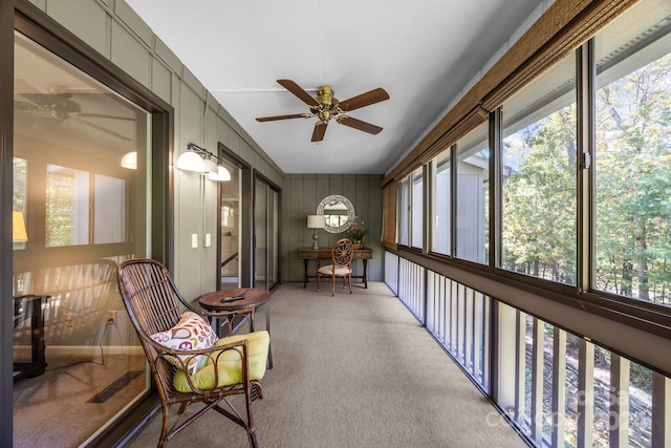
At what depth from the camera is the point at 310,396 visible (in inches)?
76.0

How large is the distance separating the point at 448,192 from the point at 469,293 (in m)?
0.98

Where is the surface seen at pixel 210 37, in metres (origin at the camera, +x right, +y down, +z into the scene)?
(-0.80, -1.20, 1.72)

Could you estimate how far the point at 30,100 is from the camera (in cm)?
130

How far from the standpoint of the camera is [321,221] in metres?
5.56

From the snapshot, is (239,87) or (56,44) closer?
(56,44)

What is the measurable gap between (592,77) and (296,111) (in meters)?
2.27

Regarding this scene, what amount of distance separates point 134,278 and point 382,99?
6.47 feet

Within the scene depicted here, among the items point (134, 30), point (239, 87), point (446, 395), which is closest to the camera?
point (134, 30)

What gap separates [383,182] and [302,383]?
4.10 m

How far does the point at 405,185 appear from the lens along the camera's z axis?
15.0 feet

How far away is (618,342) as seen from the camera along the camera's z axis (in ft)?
3.20

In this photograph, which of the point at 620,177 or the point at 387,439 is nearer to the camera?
the point at 620,177

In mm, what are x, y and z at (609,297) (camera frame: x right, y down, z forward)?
(1060, 284, 1038)

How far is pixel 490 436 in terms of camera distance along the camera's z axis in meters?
1.56

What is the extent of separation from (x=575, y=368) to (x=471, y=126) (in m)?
1.61

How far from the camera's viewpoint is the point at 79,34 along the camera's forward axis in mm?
1238

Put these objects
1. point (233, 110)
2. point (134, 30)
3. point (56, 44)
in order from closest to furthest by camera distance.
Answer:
1. point (56, 44)
2. point (134, 30)
3. point (233, 110)

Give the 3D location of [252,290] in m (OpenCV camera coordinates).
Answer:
(-0.74, 0.58, 2.37)

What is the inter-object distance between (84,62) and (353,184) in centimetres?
488

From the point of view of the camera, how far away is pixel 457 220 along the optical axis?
2.43 m

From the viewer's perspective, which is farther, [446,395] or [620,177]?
[446,395]

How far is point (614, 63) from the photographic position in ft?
3.53
